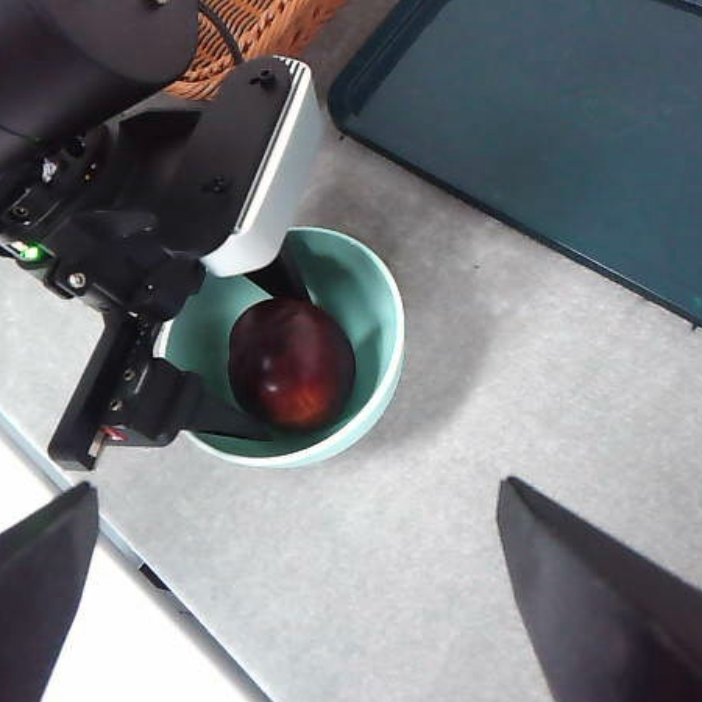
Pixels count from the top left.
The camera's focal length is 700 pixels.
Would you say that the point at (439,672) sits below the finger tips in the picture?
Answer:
yes
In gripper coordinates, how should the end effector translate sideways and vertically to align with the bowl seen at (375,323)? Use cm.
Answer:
3.8 to the right, 4.9 down
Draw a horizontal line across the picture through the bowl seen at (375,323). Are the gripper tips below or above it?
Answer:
below
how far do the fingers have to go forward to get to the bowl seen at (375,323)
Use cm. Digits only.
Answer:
22.1
